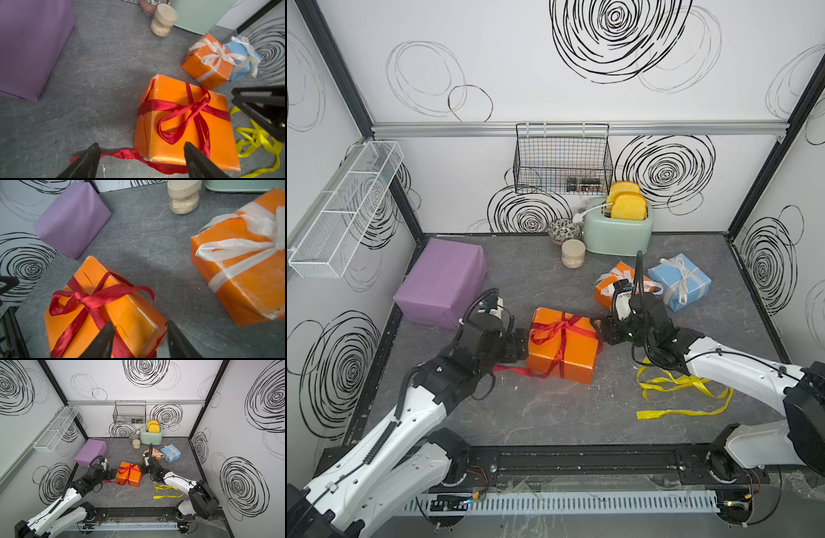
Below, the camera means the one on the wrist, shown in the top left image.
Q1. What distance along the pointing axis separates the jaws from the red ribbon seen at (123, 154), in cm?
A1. 7.7 centimetres.

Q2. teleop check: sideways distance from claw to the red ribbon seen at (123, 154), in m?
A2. 0.041 metres left.

